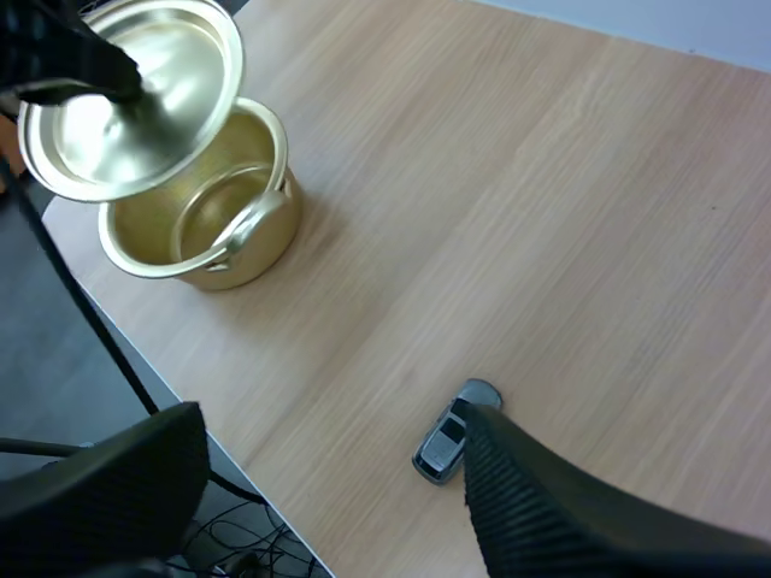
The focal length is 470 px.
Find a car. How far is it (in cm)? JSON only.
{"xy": [437, 458], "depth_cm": 27.0}
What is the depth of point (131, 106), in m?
0.294
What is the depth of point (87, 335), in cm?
143.9
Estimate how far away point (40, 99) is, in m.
0.243
